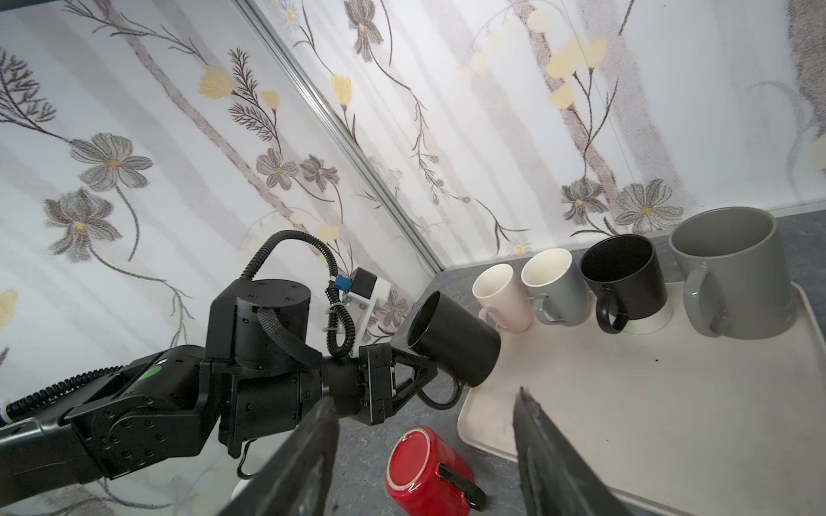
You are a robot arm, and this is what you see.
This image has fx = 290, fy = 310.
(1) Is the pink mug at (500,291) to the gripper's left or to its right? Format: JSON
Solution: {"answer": "right"}
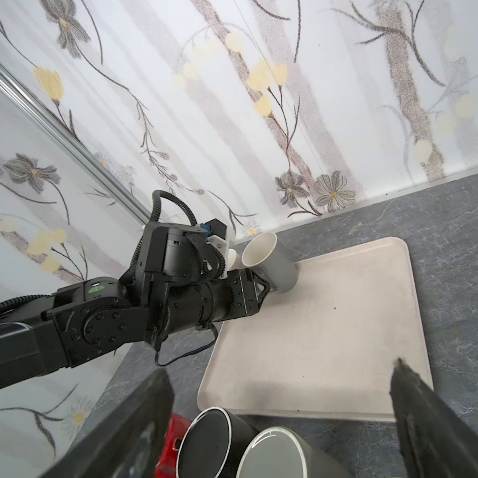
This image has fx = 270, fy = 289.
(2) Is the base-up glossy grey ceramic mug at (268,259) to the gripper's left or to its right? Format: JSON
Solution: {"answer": "left"}
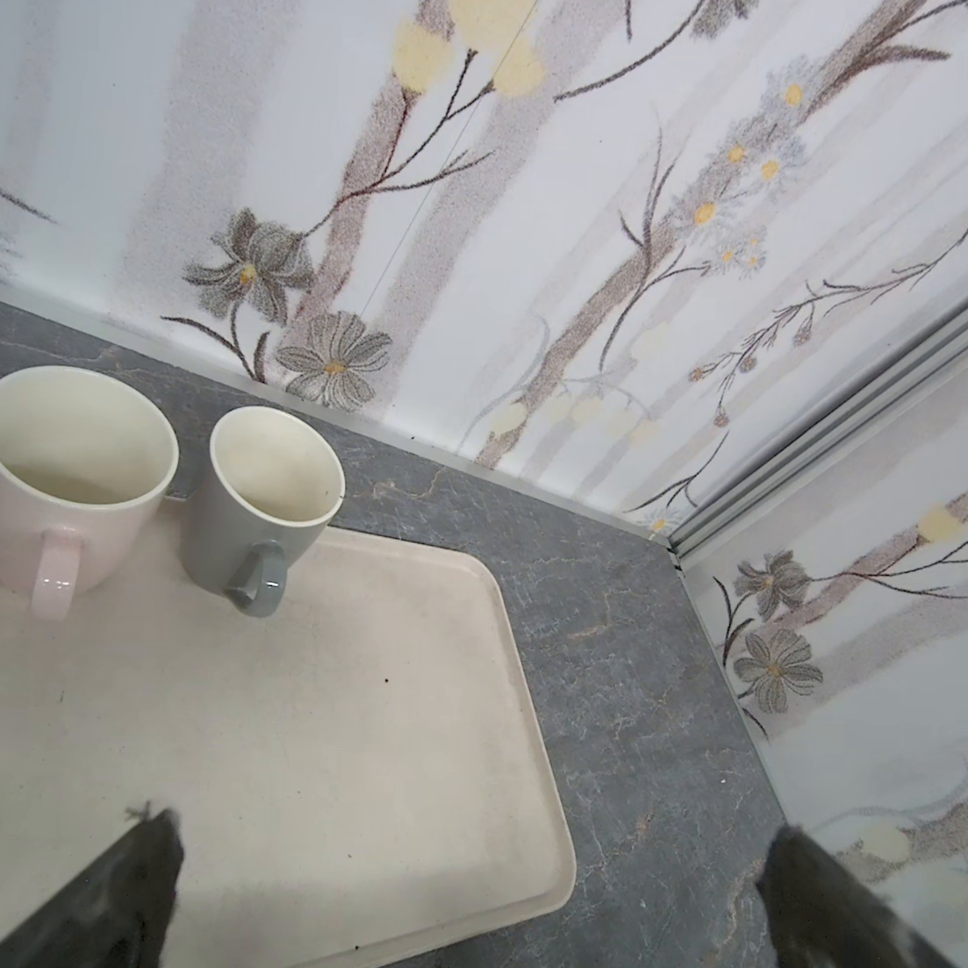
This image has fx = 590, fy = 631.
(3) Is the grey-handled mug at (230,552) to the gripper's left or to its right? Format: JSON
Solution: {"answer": "left"}
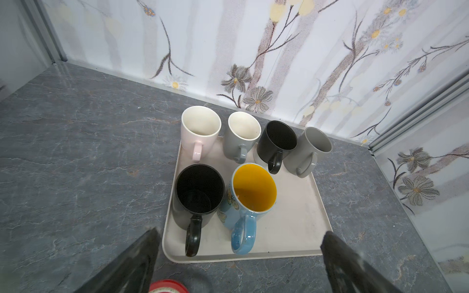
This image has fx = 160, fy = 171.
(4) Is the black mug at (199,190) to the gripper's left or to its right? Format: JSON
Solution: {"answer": "left"}
